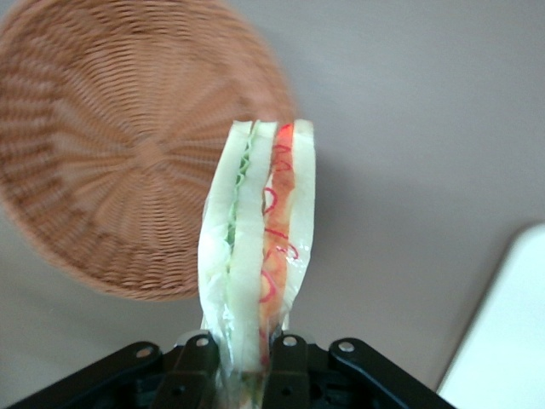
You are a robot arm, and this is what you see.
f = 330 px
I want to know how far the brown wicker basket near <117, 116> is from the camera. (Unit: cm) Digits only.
33.0

